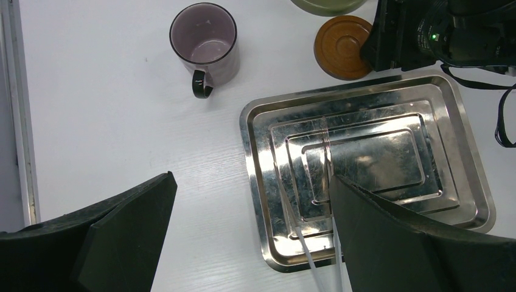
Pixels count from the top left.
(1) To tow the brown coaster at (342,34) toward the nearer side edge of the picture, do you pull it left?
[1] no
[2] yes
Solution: [1] no
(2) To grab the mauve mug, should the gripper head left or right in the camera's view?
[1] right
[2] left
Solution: [2] left
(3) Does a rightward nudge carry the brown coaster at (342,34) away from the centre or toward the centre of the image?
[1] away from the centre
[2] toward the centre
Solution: [1] away from the centre
